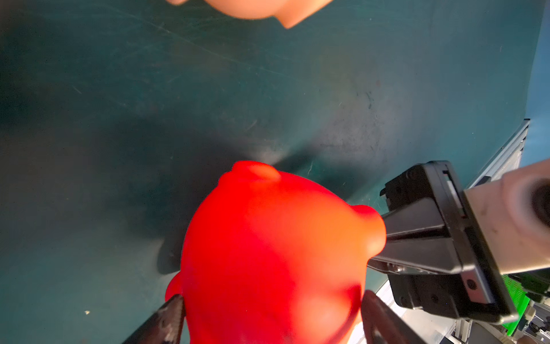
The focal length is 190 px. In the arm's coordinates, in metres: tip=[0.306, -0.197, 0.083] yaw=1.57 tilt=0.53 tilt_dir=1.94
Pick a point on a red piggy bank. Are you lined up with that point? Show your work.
Red piggy bank: at (279, 245)
Going straight down, the gripper lands at: (272, 287)
Offset right in the picture ≈ 0.001 m
Offset up in the picture ≈ 0.027 m
Picture right, in the arm's axes = (cos(yaw), sin(yaw)) = (cos(1.57), sin(1.57)) = (0.001, 1.000)
Picture up, in the arm's axes = (-sin(yaw), cos(yaw)) = (-1.000, 0.001)
Move = offset right × picture right + offset up × picture up = 0.001 × (0.001, 1.000) + 0.027 × (-1.000, 0.001) = (-0.027, 0.001) m
Target = tip + move = (0.306, -0.197) + (-0.027, 0.001) = (0.279, -0.196) m
Distance to move = √((-0.027)² + 0.001²) = 0.027 m
Lined up (within 0.02 m)? 0.027 ≥ 0.02, so no
